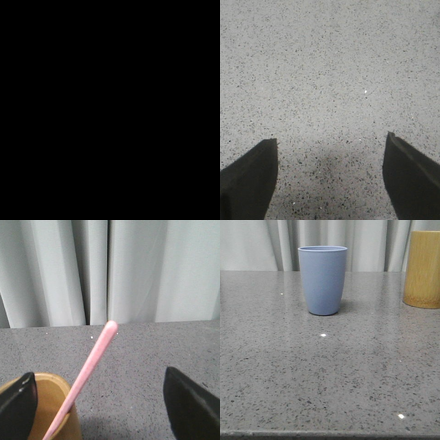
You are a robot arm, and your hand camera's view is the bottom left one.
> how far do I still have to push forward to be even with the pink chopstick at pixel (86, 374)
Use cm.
3.9 cm
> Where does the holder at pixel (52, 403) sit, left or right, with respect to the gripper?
left
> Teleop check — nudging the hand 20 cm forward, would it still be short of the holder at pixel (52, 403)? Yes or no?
no
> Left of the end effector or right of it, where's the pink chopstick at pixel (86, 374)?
left
